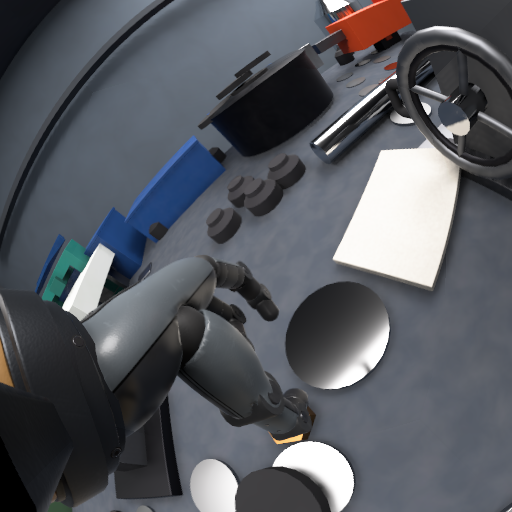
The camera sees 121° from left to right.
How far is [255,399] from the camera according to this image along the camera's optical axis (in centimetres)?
8.7

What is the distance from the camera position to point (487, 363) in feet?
0.49

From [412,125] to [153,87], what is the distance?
5.609 ft

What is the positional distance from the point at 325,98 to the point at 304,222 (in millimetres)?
558

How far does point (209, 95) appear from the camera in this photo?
4.915 ft

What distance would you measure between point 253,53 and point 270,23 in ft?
1.06

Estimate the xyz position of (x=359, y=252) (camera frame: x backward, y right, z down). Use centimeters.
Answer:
(-32.4, 14.8, -0.5)

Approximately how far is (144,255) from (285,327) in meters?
0.99

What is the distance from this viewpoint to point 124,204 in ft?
5.73

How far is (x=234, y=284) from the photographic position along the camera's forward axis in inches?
6.47

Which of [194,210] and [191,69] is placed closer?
[194,210]

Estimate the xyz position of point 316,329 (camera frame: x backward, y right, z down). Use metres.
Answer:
(-0.311, 0.082, 0.100)

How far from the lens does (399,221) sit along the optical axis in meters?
0.30

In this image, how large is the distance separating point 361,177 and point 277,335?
0.34 m

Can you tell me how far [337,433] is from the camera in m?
0.22

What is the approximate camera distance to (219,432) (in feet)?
1.02

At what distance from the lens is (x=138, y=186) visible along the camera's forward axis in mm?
1710

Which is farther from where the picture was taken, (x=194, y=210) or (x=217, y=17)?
(x=217, y=17)

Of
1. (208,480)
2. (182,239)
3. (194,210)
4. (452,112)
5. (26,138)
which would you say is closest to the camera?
(452,112)

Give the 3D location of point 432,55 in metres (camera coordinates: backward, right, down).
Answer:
(-0.185, 0.242, -0.275)

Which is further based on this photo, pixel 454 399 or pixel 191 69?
pixel 191 69

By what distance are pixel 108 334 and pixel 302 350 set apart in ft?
0.95

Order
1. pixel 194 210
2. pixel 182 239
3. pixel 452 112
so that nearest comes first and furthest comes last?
pixel 452 112, pixel 182 239, pixel 194 210
